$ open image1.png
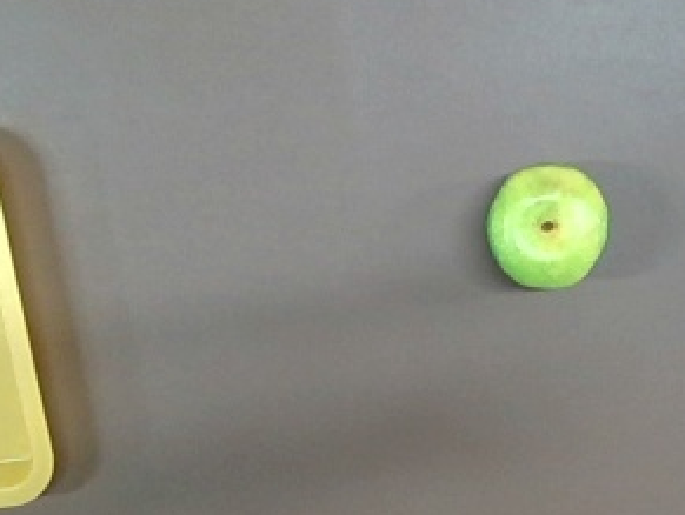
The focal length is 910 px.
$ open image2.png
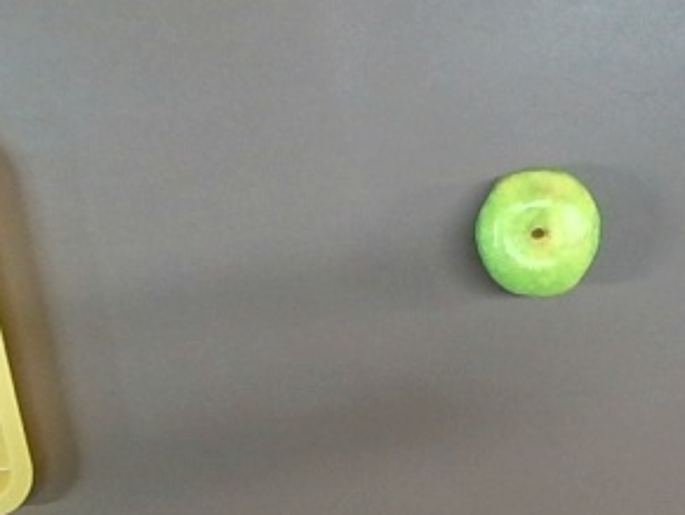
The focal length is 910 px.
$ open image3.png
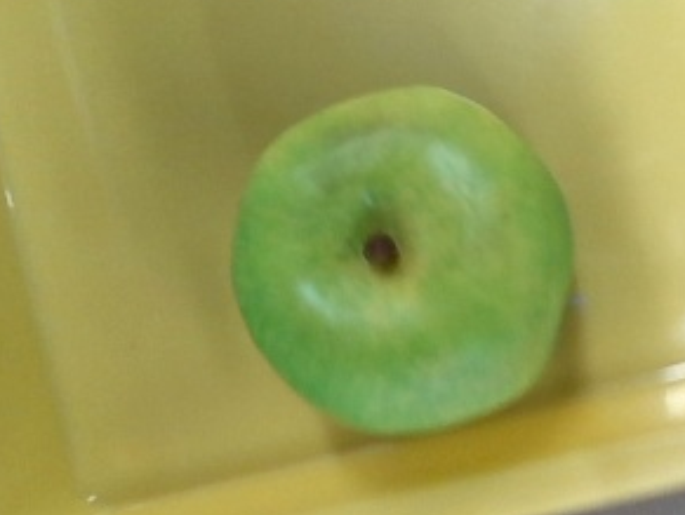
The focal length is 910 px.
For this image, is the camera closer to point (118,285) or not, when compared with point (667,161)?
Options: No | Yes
No
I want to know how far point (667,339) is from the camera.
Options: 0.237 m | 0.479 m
0.237 m
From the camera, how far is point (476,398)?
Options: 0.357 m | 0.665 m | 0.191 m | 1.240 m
0.191 m
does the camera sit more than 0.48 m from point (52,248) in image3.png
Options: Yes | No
No
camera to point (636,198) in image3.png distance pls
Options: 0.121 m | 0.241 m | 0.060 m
0.241 m
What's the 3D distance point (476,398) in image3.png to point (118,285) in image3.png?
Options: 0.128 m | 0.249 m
0.128 m
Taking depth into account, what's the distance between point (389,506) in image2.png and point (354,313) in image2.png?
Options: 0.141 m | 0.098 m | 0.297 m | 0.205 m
0.141 m
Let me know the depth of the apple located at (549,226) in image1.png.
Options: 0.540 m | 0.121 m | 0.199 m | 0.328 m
0.540 m
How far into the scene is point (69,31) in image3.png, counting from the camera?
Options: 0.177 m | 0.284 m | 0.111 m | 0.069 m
0.284 m
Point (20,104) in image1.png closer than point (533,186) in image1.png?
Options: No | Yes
No
